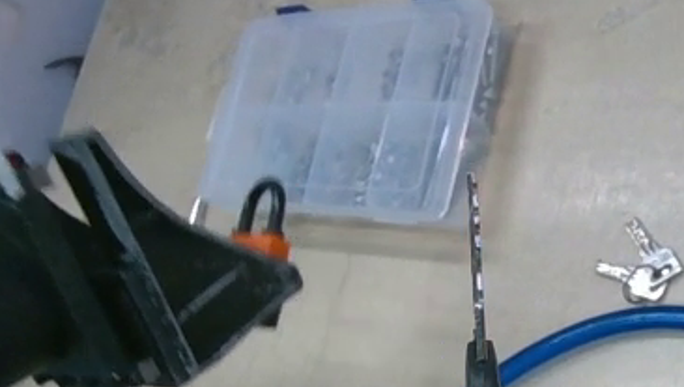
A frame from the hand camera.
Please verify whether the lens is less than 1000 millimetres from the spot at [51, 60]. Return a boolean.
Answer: true
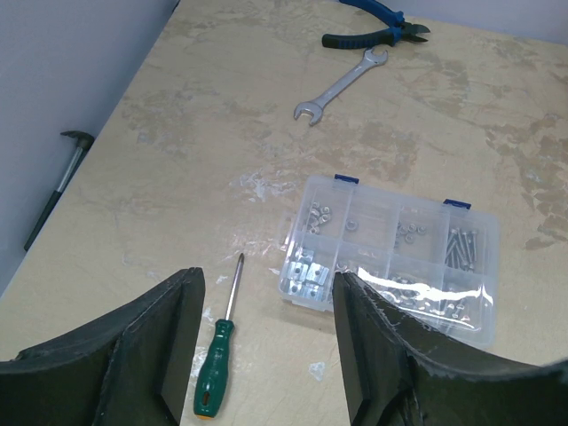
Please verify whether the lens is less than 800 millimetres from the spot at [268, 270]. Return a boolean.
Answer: true
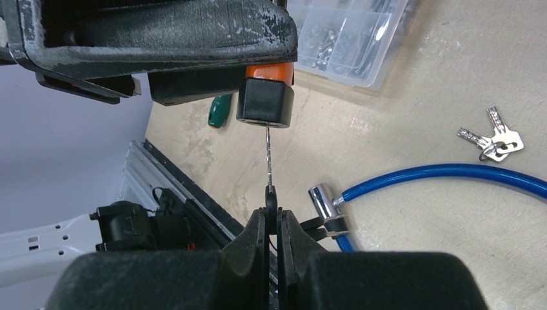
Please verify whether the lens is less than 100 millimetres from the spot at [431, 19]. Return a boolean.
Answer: false
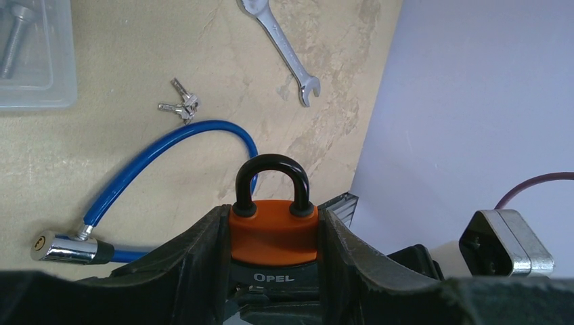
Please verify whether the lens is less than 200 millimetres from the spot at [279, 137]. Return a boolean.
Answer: false
